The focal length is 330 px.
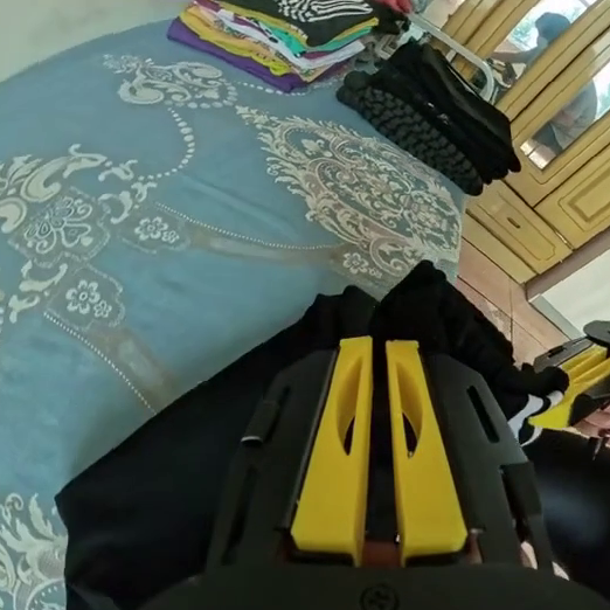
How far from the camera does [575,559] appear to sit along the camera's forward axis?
22.5 centimetres

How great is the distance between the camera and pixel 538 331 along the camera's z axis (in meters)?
1.364

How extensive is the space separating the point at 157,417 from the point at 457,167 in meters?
0.672

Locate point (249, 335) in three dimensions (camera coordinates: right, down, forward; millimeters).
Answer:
(-51, 27, 303)

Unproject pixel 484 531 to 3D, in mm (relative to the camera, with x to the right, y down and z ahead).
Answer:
(35, 46, 49)

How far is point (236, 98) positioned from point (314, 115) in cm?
14.5

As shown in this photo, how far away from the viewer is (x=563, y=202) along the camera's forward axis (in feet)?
3.611

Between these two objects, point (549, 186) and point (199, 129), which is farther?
point (549, 186)

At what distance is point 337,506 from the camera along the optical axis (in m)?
0.062

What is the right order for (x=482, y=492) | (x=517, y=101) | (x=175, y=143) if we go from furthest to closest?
(x=517, y=101) → (x=175, y=143) → (x=482, y=492)

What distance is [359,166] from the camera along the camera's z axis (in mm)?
521

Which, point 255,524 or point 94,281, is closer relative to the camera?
point 255,524

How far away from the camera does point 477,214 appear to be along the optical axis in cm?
135.5

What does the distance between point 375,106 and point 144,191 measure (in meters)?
0.470

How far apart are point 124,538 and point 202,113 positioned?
52.9 cm

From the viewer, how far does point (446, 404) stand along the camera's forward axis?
0.083 metres

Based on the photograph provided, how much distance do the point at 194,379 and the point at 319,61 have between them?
2.153 feet

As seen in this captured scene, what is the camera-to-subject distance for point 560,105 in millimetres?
865

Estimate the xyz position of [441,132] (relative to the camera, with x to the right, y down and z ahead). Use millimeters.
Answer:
(250, -354, 575)

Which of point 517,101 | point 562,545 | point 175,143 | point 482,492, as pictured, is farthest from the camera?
point 517,101

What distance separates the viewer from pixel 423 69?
504 mm

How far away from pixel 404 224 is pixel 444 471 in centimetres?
45.6

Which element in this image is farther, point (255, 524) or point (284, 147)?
point (284, 147)
